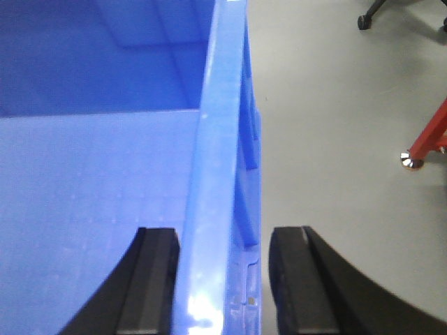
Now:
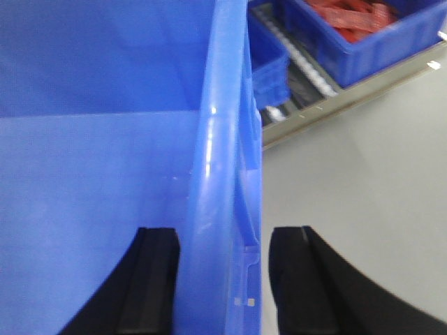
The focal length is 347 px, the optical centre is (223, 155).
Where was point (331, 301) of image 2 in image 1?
on the gripper
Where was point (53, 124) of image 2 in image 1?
[52, 124]
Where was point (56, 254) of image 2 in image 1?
[55, 255]
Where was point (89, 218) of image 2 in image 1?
[89, 218]
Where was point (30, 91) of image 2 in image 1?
[29, 91]
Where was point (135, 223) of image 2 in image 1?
[137, 222]
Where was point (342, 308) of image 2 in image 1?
on the gripper
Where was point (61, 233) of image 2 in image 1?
[61, 234]
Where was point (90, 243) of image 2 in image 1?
[89, 244]
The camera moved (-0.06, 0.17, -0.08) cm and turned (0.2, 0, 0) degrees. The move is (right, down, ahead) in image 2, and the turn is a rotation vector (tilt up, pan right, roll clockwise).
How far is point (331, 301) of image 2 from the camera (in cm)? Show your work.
Same point in image 1: it moves with the camera, so can't triangulate
Depth ≈ 8.0 cm
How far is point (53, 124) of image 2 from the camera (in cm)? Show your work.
Same point in image 1: (52, 124)
Lens distortion: small
With the camera's turn undone = (52, 124) rotated by (-0.2, 0, 0) degrees = (52, 125)
Parallax in x = 52 - 53 = -1 px, too small to triangulate
Depth ≈ 34.5 cm
